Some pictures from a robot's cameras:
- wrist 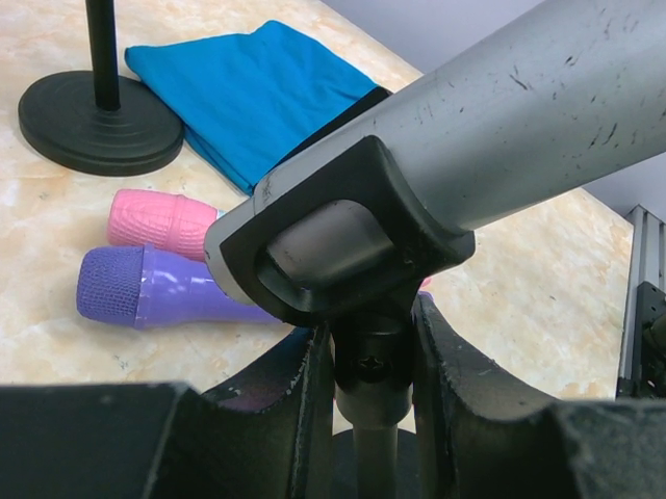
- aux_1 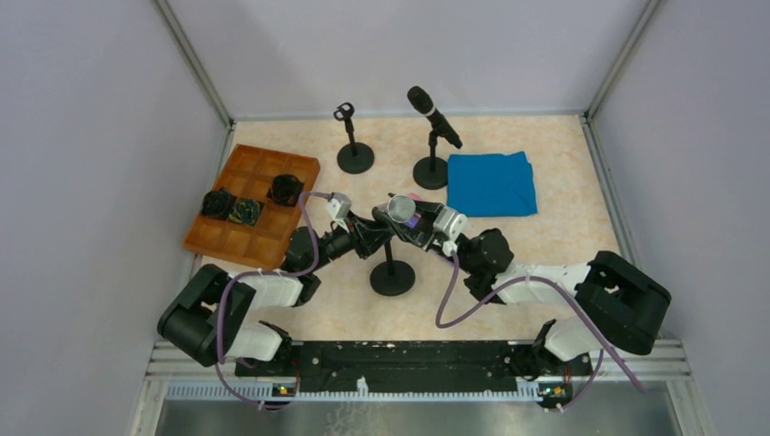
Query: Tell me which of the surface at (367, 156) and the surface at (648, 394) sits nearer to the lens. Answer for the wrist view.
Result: The surface at (367, 156)
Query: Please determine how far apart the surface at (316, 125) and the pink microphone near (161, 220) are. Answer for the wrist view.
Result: 8.5 in
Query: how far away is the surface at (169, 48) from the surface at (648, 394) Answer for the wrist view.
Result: 21.5 in
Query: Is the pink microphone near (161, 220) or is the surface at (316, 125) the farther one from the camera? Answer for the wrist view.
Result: The surface at (316, 125)
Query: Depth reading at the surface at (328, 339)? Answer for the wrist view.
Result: 4.4 in
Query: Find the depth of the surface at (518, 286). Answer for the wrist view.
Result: 17.2 in
